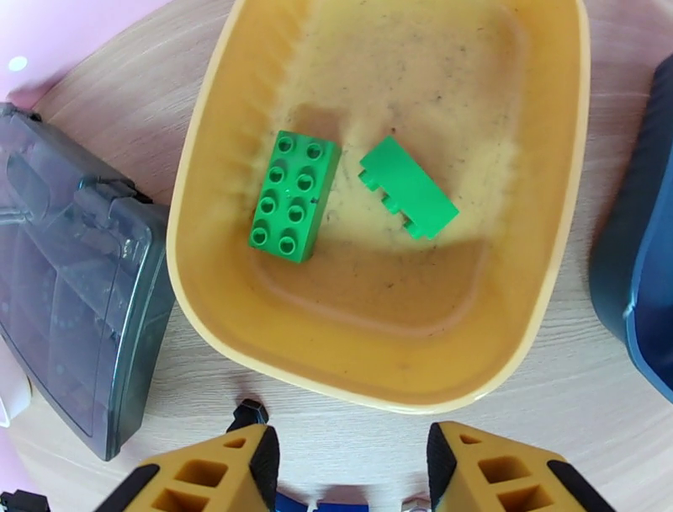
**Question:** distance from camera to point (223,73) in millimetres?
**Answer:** 134mm

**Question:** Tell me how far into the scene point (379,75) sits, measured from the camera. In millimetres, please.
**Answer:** 179mm

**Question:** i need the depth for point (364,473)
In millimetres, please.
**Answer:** 218mm

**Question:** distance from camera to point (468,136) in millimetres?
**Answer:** 177mm

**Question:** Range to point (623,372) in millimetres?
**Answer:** 182mm

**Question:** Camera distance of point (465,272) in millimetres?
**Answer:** 186mm

